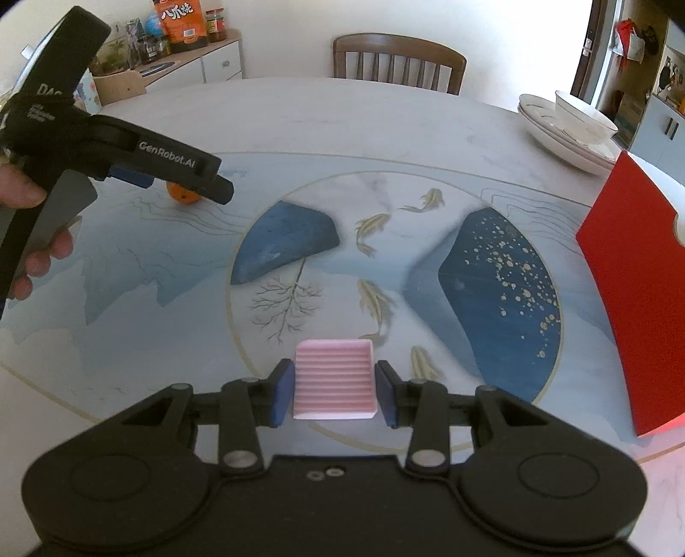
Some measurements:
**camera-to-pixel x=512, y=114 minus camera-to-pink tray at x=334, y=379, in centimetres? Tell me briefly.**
Around 29.1 centimetres deeper.

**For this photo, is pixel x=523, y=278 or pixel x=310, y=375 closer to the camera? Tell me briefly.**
Pixel x=310, y=375 is the nearer one.

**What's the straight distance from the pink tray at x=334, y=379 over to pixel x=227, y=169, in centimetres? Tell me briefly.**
Looks like 24.1 centimetres.

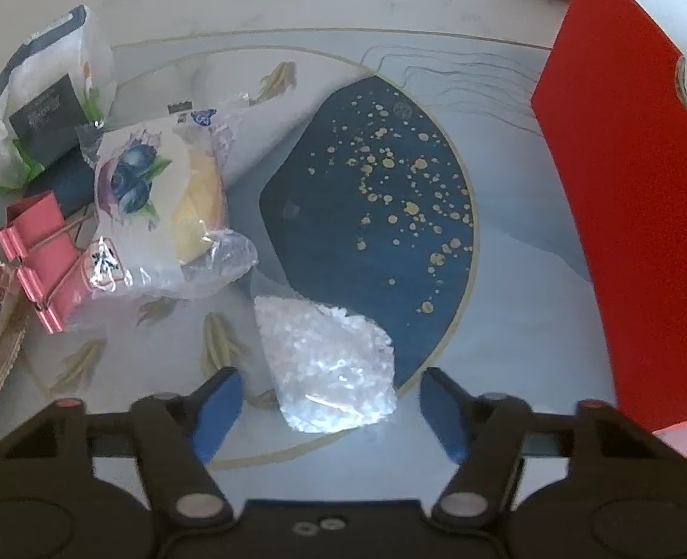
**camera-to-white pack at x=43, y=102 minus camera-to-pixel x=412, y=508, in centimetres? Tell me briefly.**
Around 11.7 centimetres deeper.

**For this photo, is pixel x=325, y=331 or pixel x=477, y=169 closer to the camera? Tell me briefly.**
Pixel x=325, y=331 is the nearer one.

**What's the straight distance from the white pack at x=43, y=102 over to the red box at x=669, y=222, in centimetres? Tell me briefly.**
Looks like 28.2 centimetres.

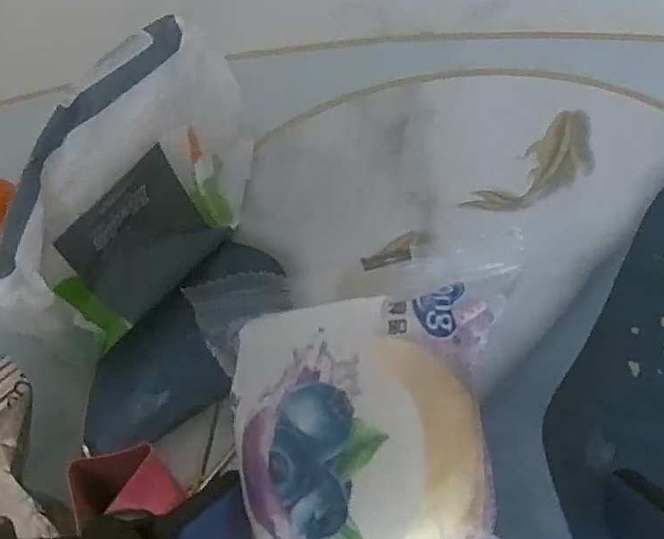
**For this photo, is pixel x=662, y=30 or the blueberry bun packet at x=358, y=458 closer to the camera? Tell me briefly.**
The blueberry bun packet at x=358, y=458 is the nearer one.

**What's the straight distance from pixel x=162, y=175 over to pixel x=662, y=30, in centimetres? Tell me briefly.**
Looks like 17.7 centimetres.

